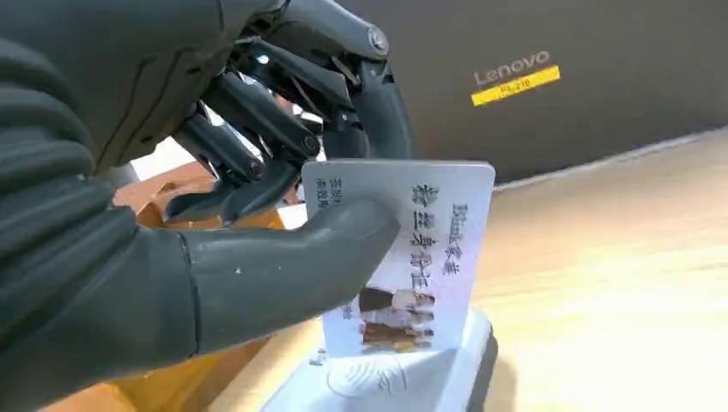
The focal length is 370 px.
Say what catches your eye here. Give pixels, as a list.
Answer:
- sensor [403,381]
- white printed card [403,258]

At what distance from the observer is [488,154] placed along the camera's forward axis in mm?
344
